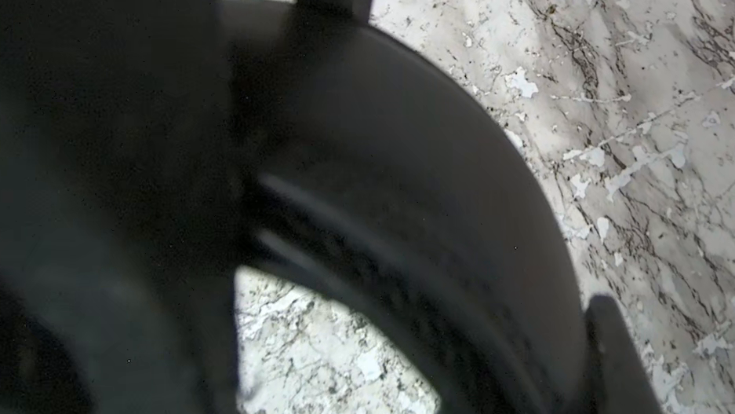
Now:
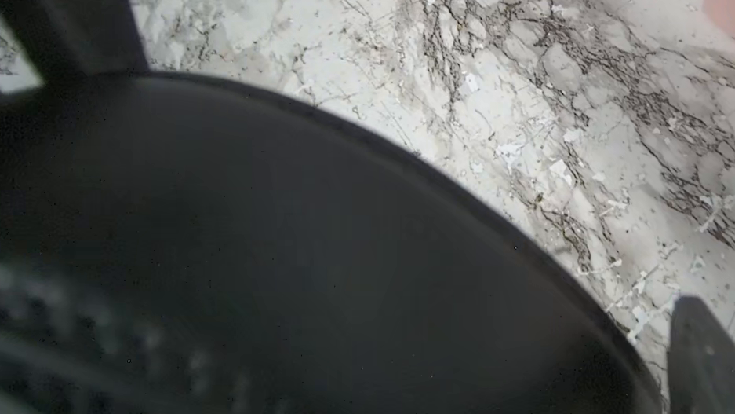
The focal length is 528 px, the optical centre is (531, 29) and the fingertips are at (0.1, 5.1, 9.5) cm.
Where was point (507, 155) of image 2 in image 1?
out of view
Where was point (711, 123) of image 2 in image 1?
out of view
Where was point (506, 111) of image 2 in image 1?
out of view
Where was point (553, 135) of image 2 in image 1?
out of view
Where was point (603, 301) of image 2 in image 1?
[603, 132]
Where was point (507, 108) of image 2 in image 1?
out of view
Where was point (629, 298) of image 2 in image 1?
[631, 136]
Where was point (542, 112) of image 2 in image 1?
out of view
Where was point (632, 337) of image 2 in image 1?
[626, 175]
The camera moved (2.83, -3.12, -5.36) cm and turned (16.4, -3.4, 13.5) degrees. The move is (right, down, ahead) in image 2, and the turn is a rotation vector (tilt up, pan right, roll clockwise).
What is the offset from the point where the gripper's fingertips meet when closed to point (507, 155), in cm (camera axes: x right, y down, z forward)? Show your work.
Same point in image 1: out of view, so can't triangulate
Depth by eye: about 33.8 cm
Right of the camera: about -1.5 cm
Down from the camera: about 7.5 cm
Offset = (right, down, depth) - fingertips = (-1.5, 7.5, 33.8) - (0.1, 5.1, 9.5) = (-1.6, 2.4, 24.3) cm
Between the fingers? no
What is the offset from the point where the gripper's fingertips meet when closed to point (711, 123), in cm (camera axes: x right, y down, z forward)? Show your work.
Same point in image 1: out of view, so can't triangulate
Depth by eye: about 33.8 cm
Right of the camera: about 11.6 cm
Down from the camera: about 5.6 cm
Offset = (right, down, depth) - fingertips = (11.6, 5.6, 33.8) - (0.1, 5.1, 9.5) = (11.5, 0.5, 24.3) cm
Between the fingers? no
